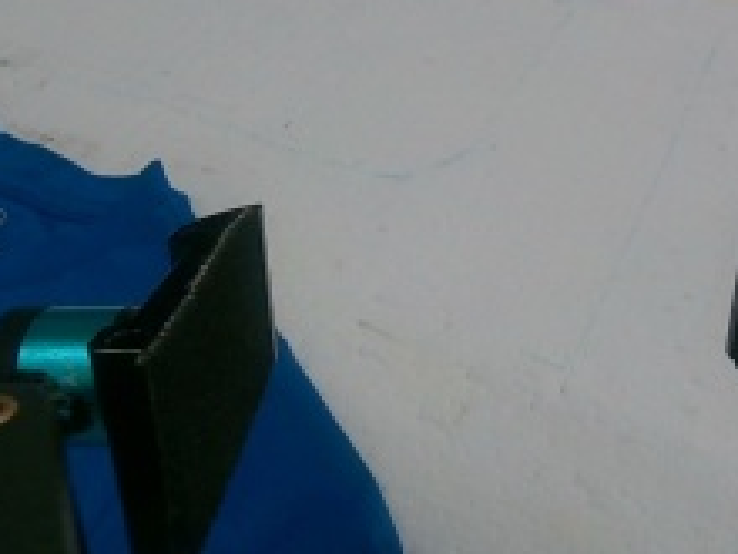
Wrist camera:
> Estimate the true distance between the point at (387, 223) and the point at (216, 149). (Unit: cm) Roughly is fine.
Close to 8 cm.
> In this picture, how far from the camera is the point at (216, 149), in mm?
About 301 mm.
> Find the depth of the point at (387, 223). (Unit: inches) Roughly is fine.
Depth: 10 in.
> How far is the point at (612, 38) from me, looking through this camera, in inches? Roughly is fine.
I'd say 13 in.
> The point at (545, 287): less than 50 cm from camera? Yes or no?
Yes
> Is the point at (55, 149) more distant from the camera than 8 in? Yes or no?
Yes
